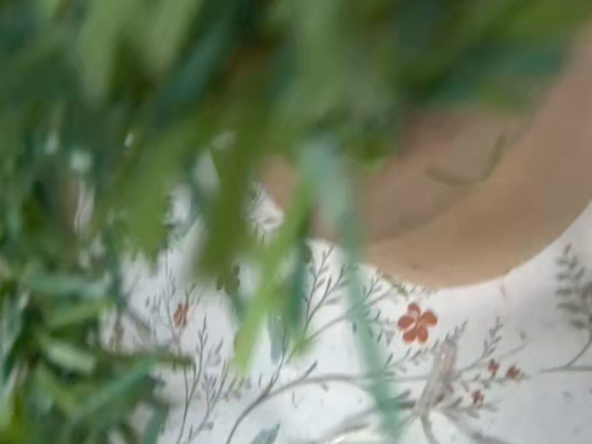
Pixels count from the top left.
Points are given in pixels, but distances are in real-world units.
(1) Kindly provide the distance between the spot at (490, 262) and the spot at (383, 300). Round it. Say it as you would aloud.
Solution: five centimetres
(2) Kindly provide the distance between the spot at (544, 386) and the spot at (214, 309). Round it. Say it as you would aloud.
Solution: sixteen centimetres
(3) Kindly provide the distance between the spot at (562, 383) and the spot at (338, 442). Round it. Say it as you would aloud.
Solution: eight centimetres
